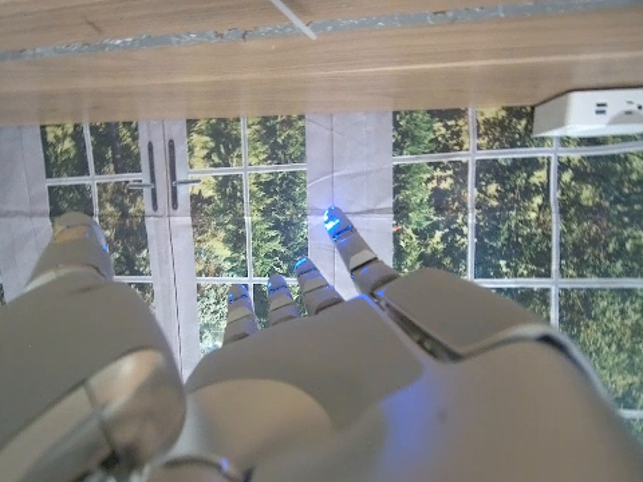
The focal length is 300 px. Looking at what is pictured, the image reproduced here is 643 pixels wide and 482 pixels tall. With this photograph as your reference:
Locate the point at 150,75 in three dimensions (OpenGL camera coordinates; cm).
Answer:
(-21.8, 19.4, -35.6)

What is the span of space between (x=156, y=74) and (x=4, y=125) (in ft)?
1.63

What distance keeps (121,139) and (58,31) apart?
338 mm

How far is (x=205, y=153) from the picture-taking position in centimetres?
55.6

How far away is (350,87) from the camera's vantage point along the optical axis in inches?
16.99

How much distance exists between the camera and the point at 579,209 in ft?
1.84

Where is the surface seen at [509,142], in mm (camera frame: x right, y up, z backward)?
(302, 148, -552)

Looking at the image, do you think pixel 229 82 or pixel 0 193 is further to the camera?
pixel 0 193

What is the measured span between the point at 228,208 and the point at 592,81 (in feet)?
1.81

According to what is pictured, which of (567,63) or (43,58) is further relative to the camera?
(567,63)

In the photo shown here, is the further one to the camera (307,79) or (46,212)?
(46,212)

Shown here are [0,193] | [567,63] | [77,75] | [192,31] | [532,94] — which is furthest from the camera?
[0,193]

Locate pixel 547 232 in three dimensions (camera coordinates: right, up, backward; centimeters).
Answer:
(36.4, 1.2, -56.1)

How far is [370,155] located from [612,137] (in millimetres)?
364

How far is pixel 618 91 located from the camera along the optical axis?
474 millimetres

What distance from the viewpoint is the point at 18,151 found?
56.3cm

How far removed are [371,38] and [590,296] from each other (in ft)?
1.75

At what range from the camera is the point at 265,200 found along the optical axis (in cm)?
56.2

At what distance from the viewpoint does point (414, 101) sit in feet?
1.64

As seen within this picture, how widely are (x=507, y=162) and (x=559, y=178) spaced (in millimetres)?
83

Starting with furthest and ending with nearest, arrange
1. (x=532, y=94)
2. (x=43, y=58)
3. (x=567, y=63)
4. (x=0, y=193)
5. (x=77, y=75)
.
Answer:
(x=0, y=193) → (x=532, y=94) → (x=567, y=63) → (x=77, y=75) → (x=43, y=58)

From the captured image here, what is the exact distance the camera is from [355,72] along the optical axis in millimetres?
384

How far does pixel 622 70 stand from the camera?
423 millimetres
